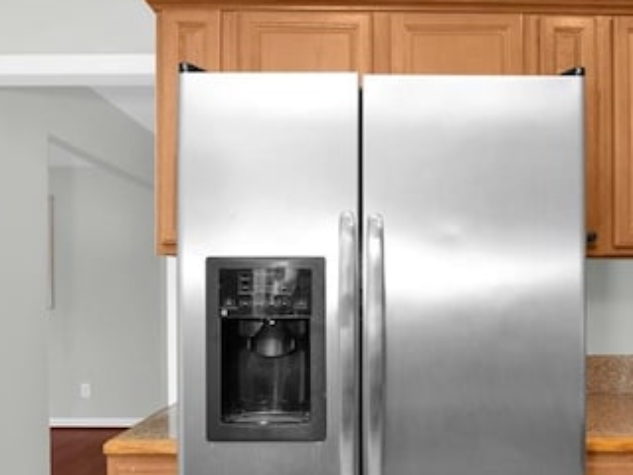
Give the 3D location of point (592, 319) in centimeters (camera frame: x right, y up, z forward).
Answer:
(102, -30, 225)

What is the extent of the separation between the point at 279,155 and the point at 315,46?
0.61 metres

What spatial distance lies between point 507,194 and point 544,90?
0.28m

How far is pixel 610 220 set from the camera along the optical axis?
195 centimetres

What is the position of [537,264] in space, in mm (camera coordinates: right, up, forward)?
(543, -66, 1521)

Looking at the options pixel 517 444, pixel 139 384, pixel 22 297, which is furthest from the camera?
pixel 139 384

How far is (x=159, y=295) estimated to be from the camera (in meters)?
6.02

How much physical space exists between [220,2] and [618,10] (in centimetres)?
124

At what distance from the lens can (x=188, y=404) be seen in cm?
157

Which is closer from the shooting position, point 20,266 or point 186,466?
point 186,466

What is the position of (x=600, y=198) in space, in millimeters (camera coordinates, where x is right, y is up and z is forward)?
(898, 122, 1954)

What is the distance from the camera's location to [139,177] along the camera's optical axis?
5096mm

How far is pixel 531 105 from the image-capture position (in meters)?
1.57

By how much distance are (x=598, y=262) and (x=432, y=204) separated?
1.04 metres

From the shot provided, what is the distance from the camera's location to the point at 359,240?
156 cm

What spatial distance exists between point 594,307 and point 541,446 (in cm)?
93

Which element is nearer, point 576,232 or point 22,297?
point 576,232

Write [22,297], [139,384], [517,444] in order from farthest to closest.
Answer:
[139,384] > [22,297] > [517,444]

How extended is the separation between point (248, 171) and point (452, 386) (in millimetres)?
726

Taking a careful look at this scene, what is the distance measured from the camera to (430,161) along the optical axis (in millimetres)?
1580

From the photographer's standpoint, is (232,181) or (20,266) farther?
(20,266)

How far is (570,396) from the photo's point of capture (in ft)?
4.90

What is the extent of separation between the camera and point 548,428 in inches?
58.7
